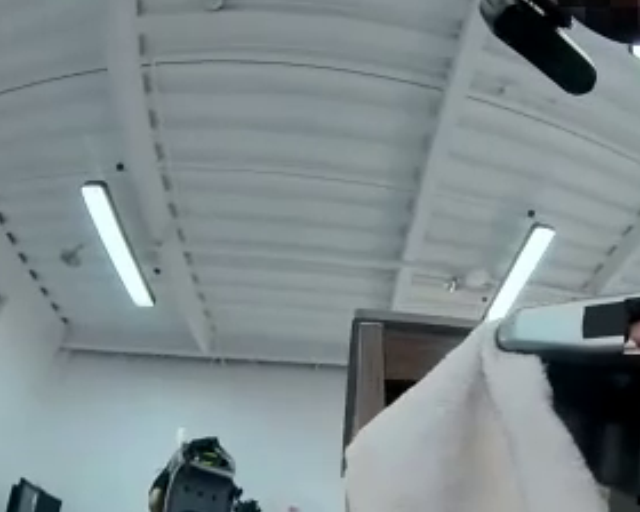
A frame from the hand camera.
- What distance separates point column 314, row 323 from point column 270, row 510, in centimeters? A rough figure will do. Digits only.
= 195
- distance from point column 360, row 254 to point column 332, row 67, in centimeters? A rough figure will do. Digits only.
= 151
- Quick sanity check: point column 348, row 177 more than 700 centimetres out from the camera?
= no
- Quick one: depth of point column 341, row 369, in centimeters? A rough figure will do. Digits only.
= 392
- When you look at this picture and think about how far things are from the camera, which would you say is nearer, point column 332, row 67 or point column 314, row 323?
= point column 332, row 67
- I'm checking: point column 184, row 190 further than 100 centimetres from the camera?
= yes
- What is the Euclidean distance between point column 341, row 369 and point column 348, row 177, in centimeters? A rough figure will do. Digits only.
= 224
